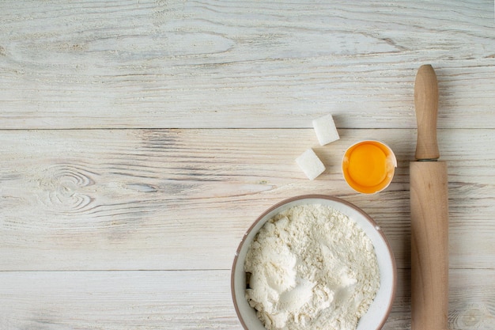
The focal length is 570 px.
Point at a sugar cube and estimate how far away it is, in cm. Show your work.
Position in the image: (310, 164)
Edge pixels: (303, 153), (318, 175)
Apparent span = sqrt((318 - 303)**2 + (175 - 153)**2) = 27 px
True span ~ 2.2 cm
Depth = focal length * true span / apparent span = 570 * 2.2 / 27 = 46.4 cm
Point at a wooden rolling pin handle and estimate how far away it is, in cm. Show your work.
Position in the image: (426, 112)
Edge pixels: (425, 65), (427, 159)
Apparent span = sqrt((427 - 425)**2 + (159 - 65)**2) = 94 px
True span ~ 7.6 cm
Depth = focal length * true span / apparent span = 570 * 7.6 / 94 = 46.1 cm
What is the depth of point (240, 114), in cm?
47.7
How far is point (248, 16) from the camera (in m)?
0.476
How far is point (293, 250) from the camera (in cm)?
43.4
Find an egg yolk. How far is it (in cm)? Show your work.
Position in the image: (368, 165)
Edge pixels: (364, 144), (370, 186)
Apparent span = sqrt((370 - 364)**2 + (186 - 144)**2) = 42 px
True span ~ 3.5 cm
Depth = focal length * true span / apparent span = 570 * 3.5 / 42 = 47.5 cm
